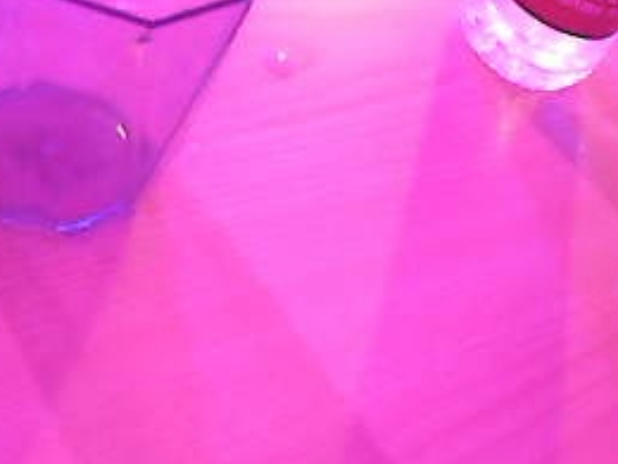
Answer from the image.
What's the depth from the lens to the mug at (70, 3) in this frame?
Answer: The mug at (70, 3) is at a depth of 25.0 centimetres.
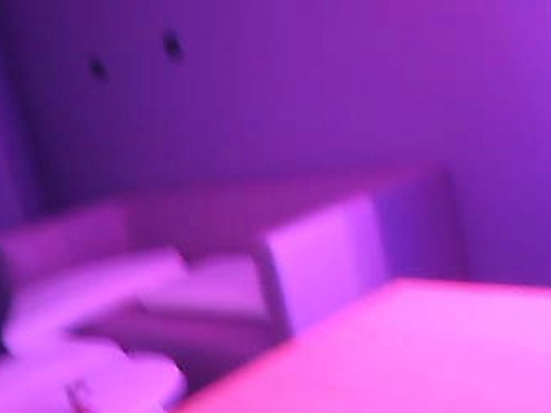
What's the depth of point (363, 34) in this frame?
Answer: Point (363, 34) is at a depth of 224.0 centimetres.
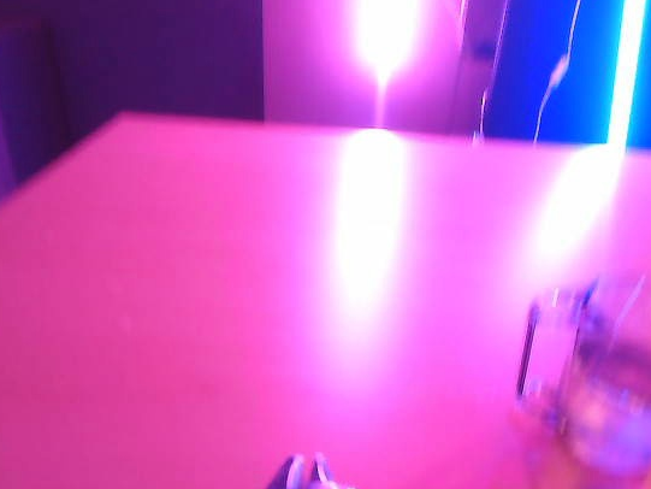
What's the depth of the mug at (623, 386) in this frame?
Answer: The mug at (623, 386) is at a depth of 29.0 centimetres.
